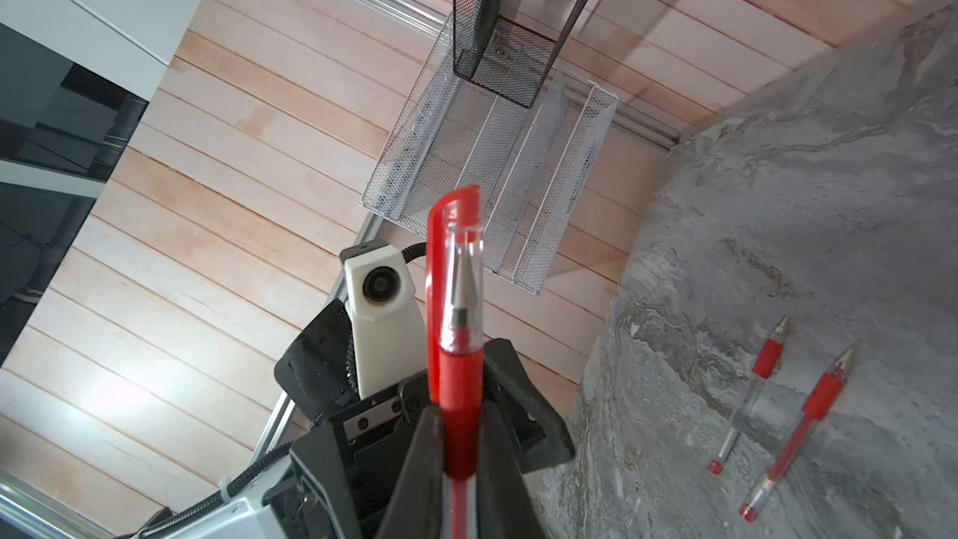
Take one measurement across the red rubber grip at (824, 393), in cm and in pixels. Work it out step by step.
Actual size: about 3.1 cm
Opposite edges: (809, 416), (835, 377)
Size in the image = sqrt((835 - 809)^2 + (416 - 377)^2) = 47 px
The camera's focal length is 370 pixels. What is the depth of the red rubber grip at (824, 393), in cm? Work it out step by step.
Depth = focal length * actual size / size in the image = 370 * 3.1 / 47 = 24.4 cm
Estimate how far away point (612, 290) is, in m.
0.684
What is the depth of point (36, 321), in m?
0.679
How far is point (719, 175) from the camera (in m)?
0.483
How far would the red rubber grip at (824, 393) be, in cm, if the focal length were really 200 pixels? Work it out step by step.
Depth = focal length * actual size / size in the image = 200 * 3.1 / 47 = 13.2 cm
